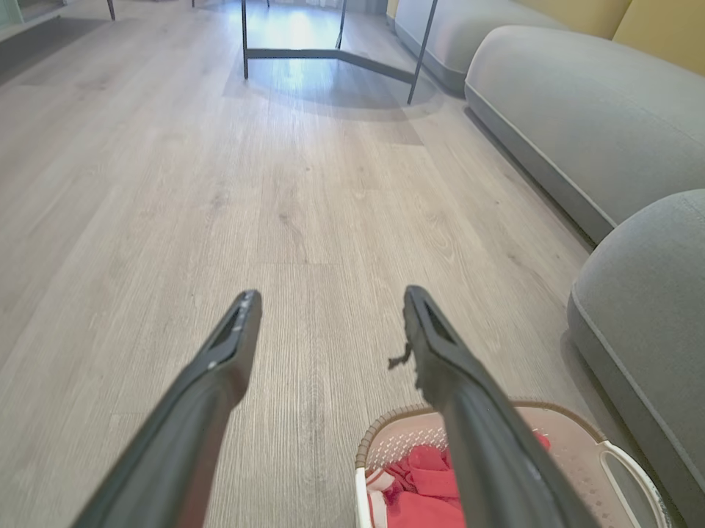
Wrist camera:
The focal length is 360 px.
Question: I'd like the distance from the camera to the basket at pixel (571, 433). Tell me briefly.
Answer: Estimated at 43.6 cm.

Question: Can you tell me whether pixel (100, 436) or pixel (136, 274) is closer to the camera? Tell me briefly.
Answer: Looks like pixel (100, 436).

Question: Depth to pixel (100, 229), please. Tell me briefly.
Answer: About 75.8 cm.

